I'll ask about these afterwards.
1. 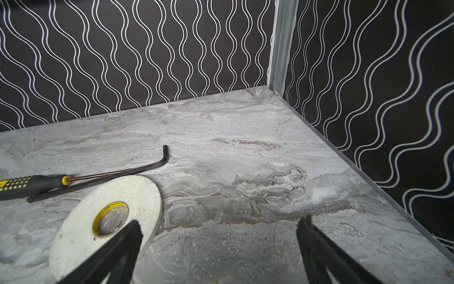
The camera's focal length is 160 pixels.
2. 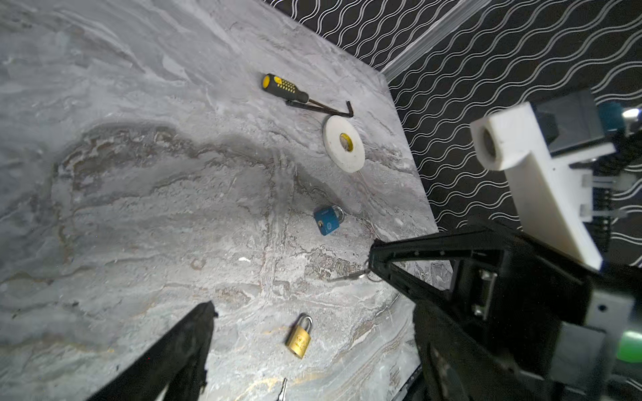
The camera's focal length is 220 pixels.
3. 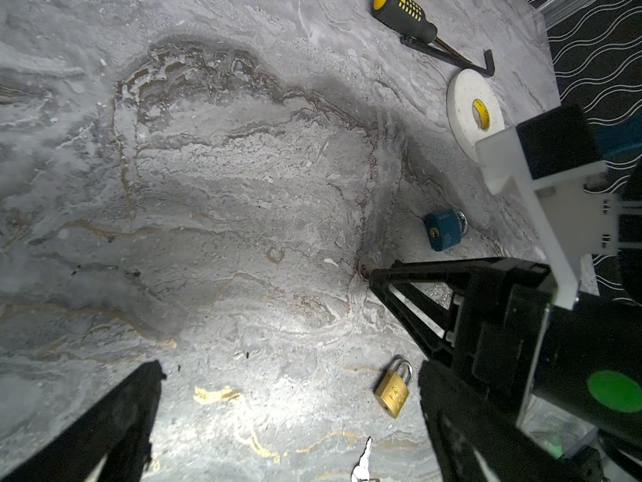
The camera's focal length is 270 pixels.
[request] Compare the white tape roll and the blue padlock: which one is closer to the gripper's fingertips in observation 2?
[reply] The blue padlock
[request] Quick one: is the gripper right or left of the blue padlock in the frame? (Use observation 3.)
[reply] Left
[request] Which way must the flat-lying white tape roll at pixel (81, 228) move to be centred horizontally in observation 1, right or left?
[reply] Right
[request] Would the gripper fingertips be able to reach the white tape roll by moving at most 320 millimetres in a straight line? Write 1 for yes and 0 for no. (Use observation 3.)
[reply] 0
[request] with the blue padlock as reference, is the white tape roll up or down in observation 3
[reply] Up
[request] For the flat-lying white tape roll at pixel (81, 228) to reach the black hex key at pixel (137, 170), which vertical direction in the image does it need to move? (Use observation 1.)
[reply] Up
